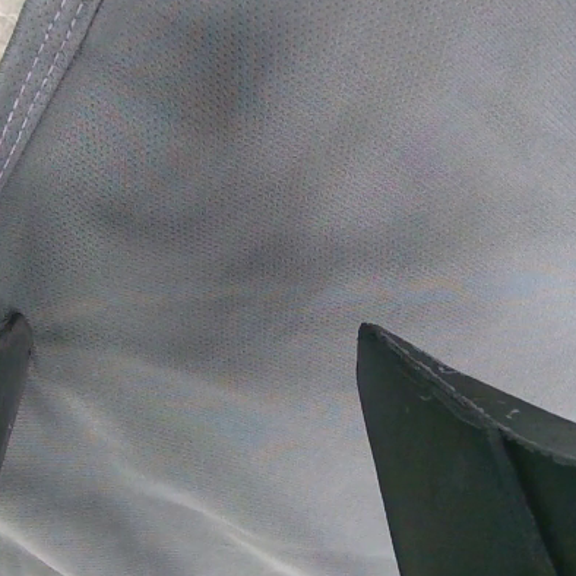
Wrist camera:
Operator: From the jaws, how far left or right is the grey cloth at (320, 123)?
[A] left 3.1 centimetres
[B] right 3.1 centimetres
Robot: B
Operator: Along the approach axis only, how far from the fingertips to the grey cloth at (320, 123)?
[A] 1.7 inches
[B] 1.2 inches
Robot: B
